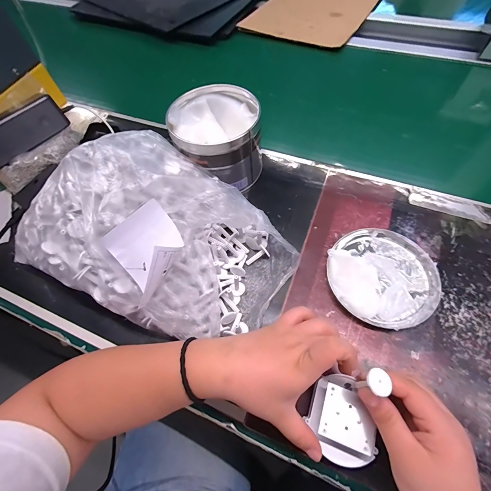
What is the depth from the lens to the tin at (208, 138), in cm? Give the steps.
Opposite edges: (242, 87), (242, 193)
Actual size across the view ≈ 15.8 cm
Size in the image = 193 - 87 = 106 px
Focal length ≈ 270 px
Depth = focal length * actual size / size in the image = 270 * 15.8 / 106 = 40.2 cm
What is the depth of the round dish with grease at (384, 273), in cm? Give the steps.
Opposite edges: (327, 279), (440, 279)
Actual size across the view ≈ 13.9 cm
Size in the image = 440 - 327 = 113 px
Depth = focal length * actual size / size in the image = 270 * 13.9 / 113 = 33.2 cm
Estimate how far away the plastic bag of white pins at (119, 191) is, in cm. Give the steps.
Opposite edges: (49, 175), (274, 295)
Actual size across the view ≈ 30.3 cm
Size in the image = sqrt((274 - 49)^2 + (295 - 175)^2) = 255 px
Depth = focal length * actual size / size in the image = 270 * 30.3 / 255 = 32.1 cm
